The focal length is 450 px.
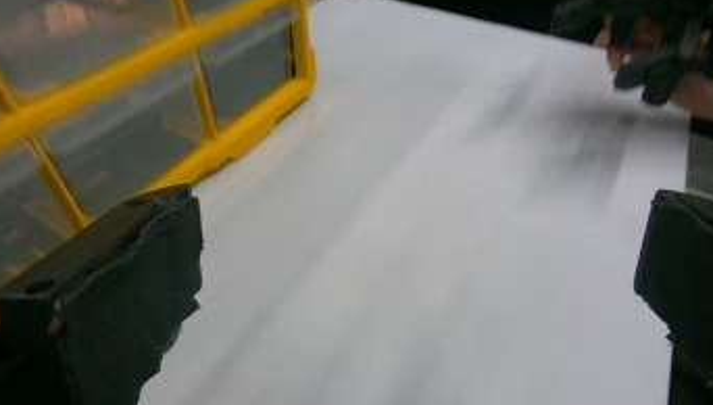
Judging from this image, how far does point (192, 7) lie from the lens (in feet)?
1.03

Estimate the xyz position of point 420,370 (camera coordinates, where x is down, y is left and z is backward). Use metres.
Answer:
(0.099, -0.038, -0.268)

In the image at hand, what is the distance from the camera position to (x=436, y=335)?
28.4 centimetres

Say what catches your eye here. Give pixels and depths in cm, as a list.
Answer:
- organizer (192,40): 31.5 cm

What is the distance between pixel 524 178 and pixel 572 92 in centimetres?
16.8

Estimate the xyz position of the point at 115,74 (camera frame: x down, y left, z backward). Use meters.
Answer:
(-0.078, 0.145, -0.276)

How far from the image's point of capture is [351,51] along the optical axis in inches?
21.51

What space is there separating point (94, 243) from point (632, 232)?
1.224ft

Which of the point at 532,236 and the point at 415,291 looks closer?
the point at 415,291

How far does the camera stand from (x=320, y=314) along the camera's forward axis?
0.962ft

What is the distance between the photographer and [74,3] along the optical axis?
247 millimetres

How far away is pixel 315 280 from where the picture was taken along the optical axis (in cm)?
31.1

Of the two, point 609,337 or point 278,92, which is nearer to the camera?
point 609,337

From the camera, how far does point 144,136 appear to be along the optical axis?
12.68 inches

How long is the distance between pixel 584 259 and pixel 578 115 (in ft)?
0.64

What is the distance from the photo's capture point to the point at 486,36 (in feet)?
1.90

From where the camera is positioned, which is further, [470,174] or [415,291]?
[470,174]

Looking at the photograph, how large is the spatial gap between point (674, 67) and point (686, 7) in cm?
6.6
